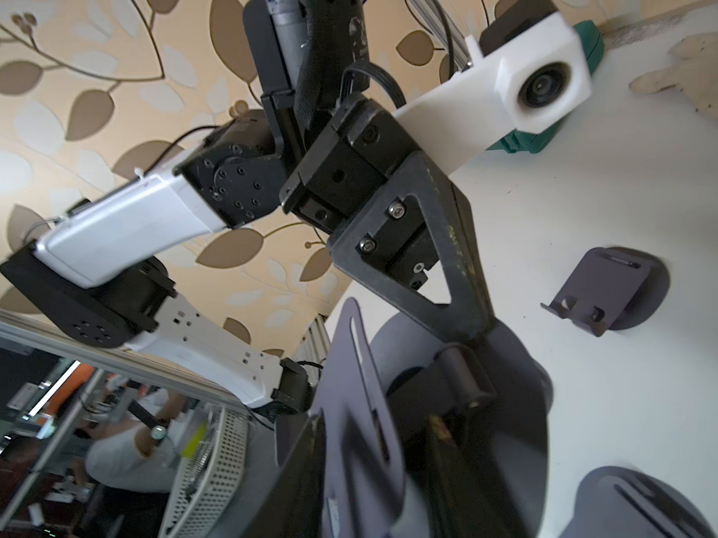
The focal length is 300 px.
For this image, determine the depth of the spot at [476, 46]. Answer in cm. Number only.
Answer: 14.4
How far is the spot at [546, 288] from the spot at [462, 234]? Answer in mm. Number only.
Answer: 278
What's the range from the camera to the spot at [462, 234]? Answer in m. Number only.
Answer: 0.130
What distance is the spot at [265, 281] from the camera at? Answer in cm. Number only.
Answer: 79.7
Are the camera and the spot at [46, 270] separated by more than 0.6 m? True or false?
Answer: False.
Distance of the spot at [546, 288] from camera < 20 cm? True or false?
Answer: False.
